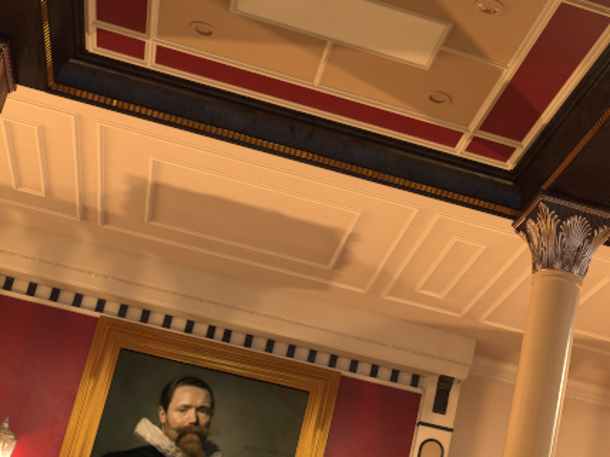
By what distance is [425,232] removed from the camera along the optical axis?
10.8 metres

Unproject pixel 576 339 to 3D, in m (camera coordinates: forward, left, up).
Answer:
(12.49, -2.81, -1.13)

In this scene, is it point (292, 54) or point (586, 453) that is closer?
point (292, 54)

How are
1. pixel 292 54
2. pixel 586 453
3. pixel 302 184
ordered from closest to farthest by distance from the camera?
pixel 292 54 → pixel 302 184 → pixel 586 453

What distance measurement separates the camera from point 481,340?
43.2ft

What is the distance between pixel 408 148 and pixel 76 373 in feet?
17.1

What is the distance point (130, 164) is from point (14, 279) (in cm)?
286

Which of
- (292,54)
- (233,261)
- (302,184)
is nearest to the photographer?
(292,54)

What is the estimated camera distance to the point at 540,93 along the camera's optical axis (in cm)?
804

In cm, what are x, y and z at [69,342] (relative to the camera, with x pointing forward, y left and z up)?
(1293, 232, -117)

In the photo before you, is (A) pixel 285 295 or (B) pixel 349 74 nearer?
(B) pixel 349 74

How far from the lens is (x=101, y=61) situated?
29.4ft

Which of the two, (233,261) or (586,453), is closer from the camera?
(233,261)

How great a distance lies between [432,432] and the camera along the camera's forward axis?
42.7ft

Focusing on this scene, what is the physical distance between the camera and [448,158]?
9.09 metres

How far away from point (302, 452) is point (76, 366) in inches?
95.9

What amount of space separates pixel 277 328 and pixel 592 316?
3249 millimetres

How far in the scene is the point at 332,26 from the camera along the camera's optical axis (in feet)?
25.9

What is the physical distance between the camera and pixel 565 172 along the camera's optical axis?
27.2ft

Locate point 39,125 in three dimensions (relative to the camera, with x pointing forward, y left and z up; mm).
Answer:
(10542, 2108, 802)

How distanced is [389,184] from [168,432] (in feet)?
15.5

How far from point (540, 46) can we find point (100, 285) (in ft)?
21.3

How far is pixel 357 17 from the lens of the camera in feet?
25.4
